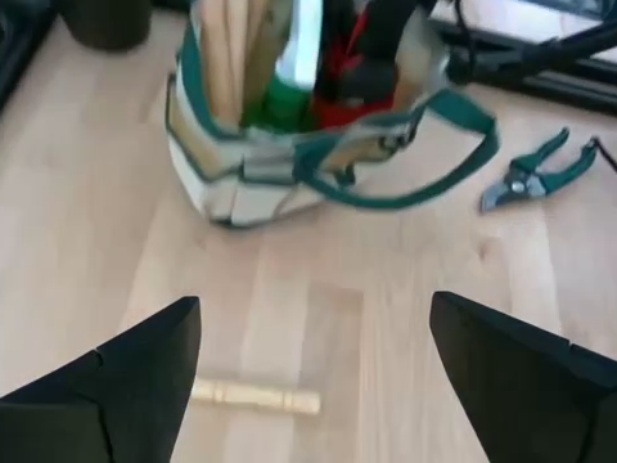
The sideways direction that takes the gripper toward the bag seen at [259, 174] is left.
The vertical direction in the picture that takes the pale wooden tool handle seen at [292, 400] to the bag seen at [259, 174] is up.
